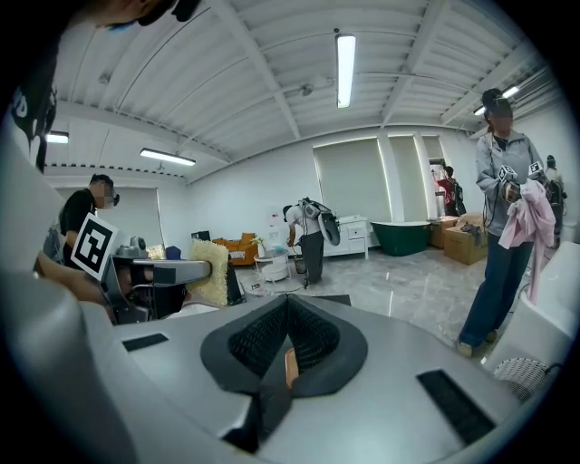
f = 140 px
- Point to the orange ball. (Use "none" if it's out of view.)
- none
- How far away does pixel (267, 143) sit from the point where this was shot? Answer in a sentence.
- In this image, the depth of pixel (267, 143) is roughly 2.86m.
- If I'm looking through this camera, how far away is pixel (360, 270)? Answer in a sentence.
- Relative to the camera, pixel (360, 270) sits at a depth of 1.96m.
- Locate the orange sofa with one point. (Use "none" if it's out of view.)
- (236, 245)
